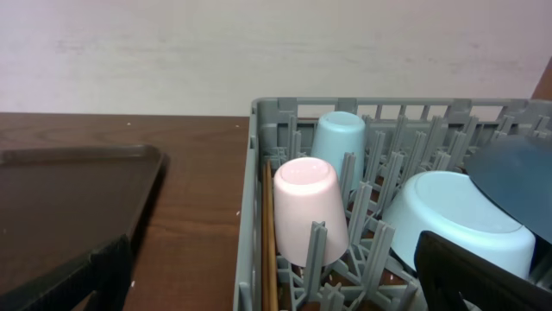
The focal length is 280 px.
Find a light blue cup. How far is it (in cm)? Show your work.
Position in the image: (340, 130)
Edge pixels: (313, 142), (364, 154)
Size in the image = √((364 − 313)² + (154 − 142)²) = 52 px
True size ≈ 6.4 cm
Distance from the camera = focal length × true size / size in the image = 280 × 6.4 / 52 = 34.5 cm
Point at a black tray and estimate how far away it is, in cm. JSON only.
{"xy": [75, 190], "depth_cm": 38.8}
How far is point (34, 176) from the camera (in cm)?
41.3
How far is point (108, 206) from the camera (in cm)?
36.2
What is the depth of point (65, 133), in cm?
53.0
